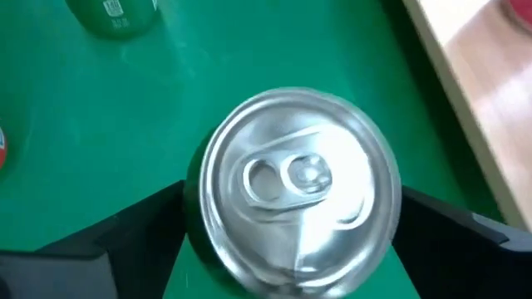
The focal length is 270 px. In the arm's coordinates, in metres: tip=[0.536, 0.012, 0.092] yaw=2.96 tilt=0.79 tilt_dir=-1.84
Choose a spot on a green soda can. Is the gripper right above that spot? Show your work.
Green soda can: at (296, 195)
Where the gripper would land: (289, 192)
Error right in the image: about -0.005 m (measured in the arm's xy plane; from this camera angle, the point appears right of the landing spot)
Error up in the image: about -0.011 m
Image right, in the arm's axes = (cos(yaw), sin(yaw)) = (cos(2.96), sin(2.96)) = (-0.984, 0.181)
Image up, in the arm's axes = (-sin(yaw), cos(yaw)) = (-0.181, -0.984)
Move = error right * image right + error up * image up = -0.005 * (-0.984, 0.181) + (-0.011) * (-0.181, -0.984) = (0.007, 0.010) m
New position = tip + move = (0.536, 0.012) + (0.007, 0.010) = (0.543, 0.022) m
Length of the move = sqrt(0.007^2 + 0.010^2) = 0.012 m
Lined up (within 0.02 m)? 0.012 < 0.02, so yes
